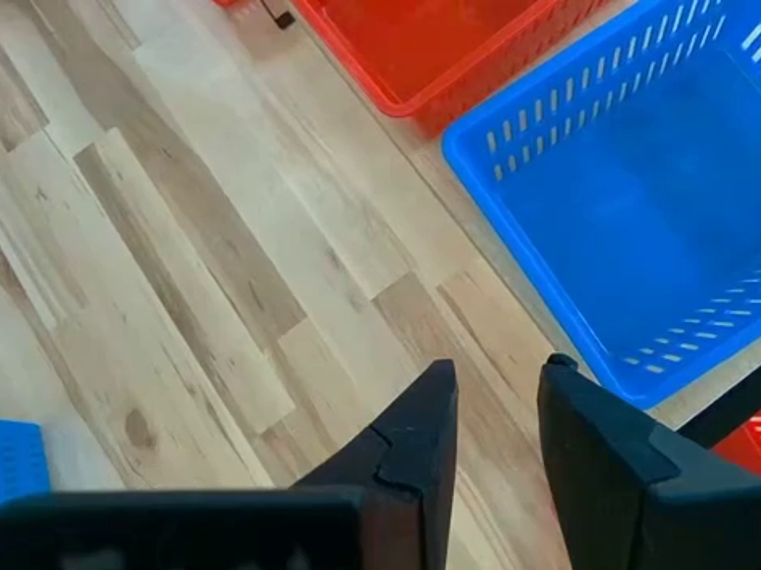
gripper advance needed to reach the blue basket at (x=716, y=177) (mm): 129
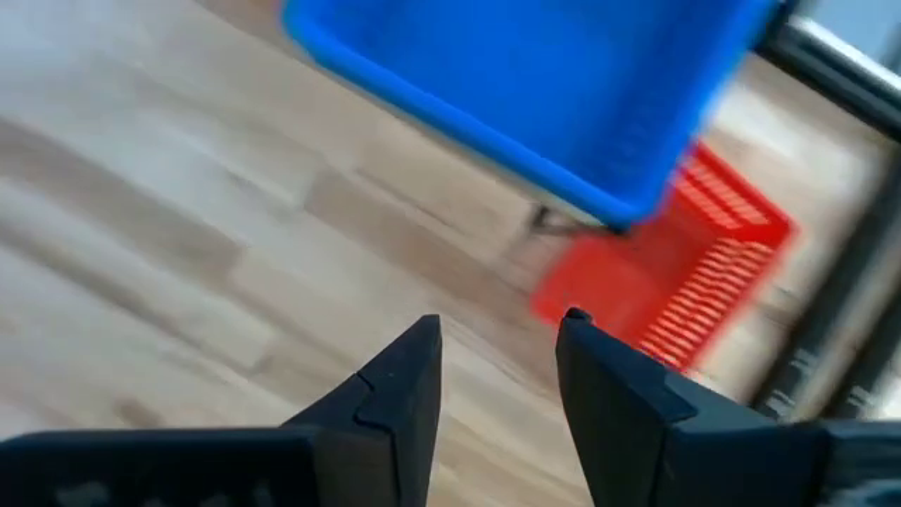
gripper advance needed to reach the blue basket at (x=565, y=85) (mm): 100
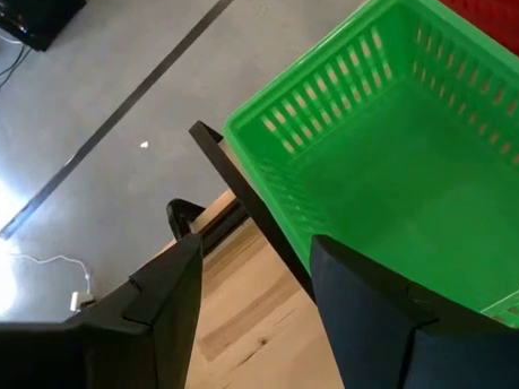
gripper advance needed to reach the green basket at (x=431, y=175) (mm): 89
